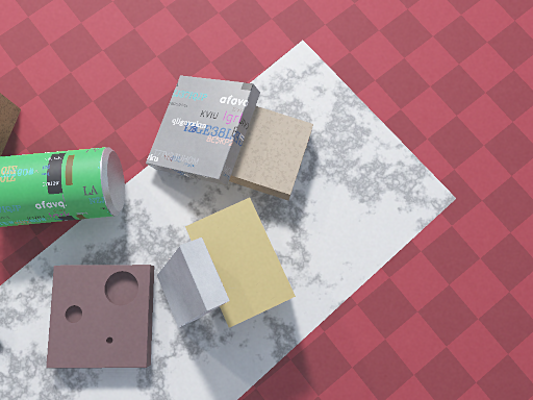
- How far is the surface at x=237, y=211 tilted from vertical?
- 90 degrees
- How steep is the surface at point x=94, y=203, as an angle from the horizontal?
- 50 degrees
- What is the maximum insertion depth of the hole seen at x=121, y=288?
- 0.3 inches
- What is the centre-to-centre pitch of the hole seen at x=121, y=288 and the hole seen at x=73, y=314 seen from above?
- 2.0 inches
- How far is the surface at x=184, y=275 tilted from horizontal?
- 67 degrees
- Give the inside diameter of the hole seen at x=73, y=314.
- 0.6 inches
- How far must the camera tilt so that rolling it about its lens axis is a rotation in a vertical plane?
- 79 degrees
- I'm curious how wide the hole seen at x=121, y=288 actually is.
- 1.3 inches
